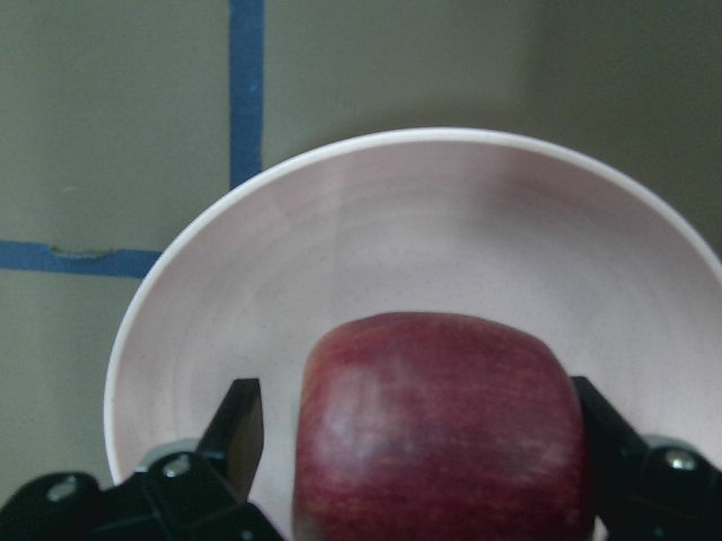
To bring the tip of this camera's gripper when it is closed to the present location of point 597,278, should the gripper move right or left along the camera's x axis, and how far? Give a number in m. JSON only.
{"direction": "right", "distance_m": 0.058}

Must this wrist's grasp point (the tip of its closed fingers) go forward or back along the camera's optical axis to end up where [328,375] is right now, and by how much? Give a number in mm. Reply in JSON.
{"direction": "back", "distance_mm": 40}

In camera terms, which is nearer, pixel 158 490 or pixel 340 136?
pixel 158 490

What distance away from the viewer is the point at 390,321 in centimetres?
13.0

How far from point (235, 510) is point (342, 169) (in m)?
0.089

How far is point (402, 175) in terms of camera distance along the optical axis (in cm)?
14.7

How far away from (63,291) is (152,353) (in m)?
0.044

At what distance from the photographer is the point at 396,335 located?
12.3 centimetres

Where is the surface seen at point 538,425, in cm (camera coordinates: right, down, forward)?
(3.5, 3.2, 10.8)

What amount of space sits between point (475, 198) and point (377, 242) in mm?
32

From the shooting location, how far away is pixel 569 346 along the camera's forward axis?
17.4 cm

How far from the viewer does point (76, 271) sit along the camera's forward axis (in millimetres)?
175

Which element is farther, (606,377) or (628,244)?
(606,377)

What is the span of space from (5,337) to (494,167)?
174mm

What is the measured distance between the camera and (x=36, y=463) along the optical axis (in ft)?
0.657

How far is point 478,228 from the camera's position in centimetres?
15.9

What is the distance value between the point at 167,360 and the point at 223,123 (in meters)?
0.076

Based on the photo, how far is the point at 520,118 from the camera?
0.158 metres

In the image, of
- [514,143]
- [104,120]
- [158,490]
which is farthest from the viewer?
[104,120]

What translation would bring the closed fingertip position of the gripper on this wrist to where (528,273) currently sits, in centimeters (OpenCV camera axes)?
(3.8, -3.7, 0.5)

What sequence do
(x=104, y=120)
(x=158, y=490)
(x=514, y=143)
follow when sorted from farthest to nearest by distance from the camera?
(x=104, y=120), (x=514, y=143), (x=158, y=490)

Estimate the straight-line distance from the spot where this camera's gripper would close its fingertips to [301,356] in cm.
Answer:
4.0

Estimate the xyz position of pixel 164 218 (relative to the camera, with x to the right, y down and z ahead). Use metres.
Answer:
(-0.066, -0.016, 0.169)

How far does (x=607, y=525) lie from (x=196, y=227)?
12.3 cm

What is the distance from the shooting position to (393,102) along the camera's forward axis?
0.157 m

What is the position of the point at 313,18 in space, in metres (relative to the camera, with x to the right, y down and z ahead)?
(-0.016, -0.071, 0.151)

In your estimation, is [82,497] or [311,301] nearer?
[82,497]
